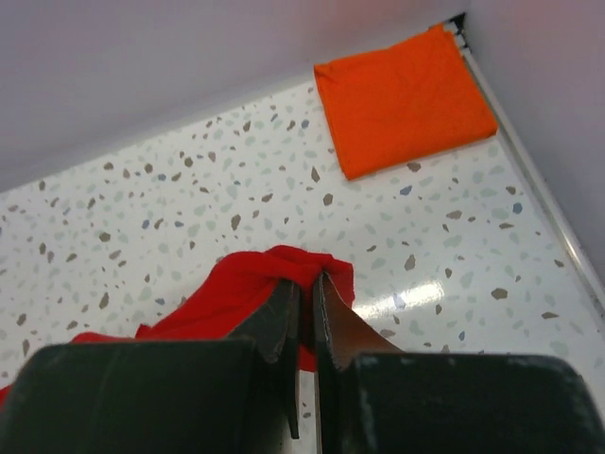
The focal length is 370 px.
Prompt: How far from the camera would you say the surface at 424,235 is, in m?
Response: 0.498

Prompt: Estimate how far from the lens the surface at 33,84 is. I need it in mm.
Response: 510

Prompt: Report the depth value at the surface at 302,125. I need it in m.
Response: 0.583

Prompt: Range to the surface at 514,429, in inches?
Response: 1.2

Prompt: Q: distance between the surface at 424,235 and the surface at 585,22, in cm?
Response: 28.1

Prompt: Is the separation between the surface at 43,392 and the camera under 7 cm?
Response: Yes

